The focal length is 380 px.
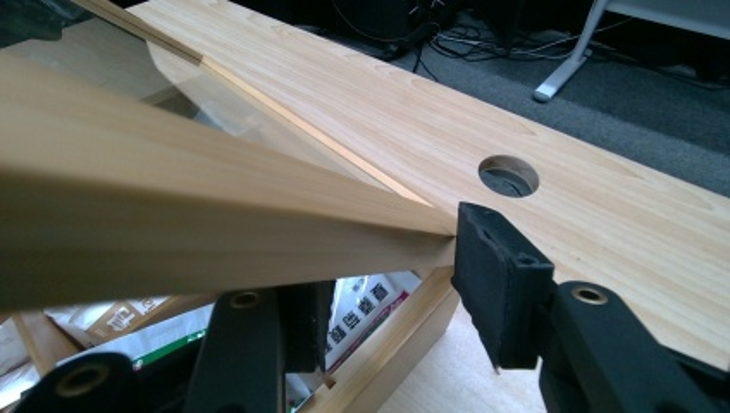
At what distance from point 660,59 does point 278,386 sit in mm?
2214

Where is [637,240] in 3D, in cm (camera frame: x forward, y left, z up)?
(26.9, -19.8, -2.5)

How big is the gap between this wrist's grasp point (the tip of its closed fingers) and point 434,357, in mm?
133

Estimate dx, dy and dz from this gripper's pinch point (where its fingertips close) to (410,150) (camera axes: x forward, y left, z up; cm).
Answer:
(21.7, -3.2, 5.5)

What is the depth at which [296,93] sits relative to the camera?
38.2 cm

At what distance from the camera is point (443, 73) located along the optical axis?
1.657 meters

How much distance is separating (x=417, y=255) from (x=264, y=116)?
6.89 inches

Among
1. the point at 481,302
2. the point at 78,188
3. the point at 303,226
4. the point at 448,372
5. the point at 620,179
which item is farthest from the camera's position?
the point at 620,179

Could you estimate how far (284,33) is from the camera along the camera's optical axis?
469mm

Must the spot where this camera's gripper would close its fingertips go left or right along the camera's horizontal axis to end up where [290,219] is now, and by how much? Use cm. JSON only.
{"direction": "left", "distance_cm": 1.9}

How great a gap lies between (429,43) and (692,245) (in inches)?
69.36

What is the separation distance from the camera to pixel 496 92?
61.66 inches

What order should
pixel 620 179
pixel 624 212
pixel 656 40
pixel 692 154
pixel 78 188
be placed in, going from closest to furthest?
pixel 78 188 < pixel 624 212 < pixel 620 179 < pixel 692 154 < pixel 656 40

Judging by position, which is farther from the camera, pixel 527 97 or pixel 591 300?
pixel 527 97

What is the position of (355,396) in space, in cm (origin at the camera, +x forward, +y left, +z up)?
(13.2, 0.3, -6.8)

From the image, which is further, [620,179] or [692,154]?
[692,154]

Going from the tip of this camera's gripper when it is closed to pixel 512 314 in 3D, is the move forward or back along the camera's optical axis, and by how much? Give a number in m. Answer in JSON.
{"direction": "back", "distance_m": 0.040}

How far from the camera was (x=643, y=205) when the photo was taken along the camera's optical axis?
0.955 feet

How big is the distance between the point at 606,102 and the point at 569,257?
159.4 cm

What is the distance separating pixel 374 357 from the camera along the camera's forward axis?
14.1 cm

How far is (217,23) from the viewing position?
48.2cm

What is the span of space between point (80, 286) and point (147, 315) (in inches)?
5.14

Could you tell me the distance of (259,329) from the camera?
0.061 metres

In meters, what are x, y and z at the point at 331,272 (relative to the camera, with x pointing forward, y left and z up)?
(0.068, 0.006, -0.012)

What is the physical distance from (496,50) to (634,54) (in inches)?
24.17

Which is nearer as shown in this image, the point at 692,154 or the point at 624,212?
the point at 624,212

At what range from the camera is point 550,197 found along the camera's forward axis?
0.296 m
